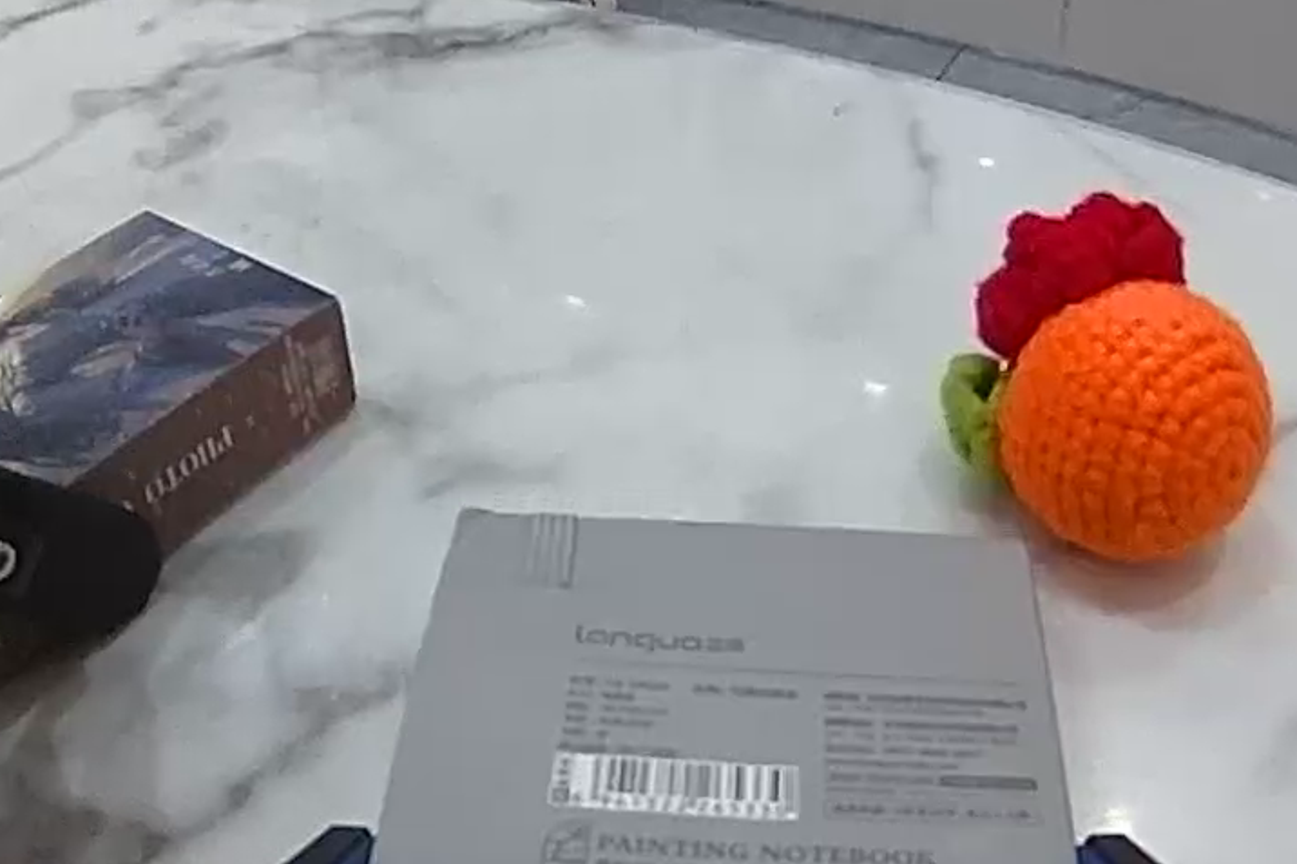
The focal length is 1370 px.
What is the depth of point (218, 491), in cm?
21.1
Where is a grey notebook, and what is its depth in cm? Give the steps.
Position in the image: (720, 834)
Opposite edges: (384, 808), (1070, 832)
Size in pixels = √((1070 − 384)² + (832 − 808)²) = 686 px
Real size ≈ 7.0 cm
Distance = focal length × real size / size in pixels = 1370 × 7.0 / 686 = 14.0 cm
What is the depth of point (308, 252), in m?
0.273
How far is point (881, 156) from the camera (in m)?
0.307
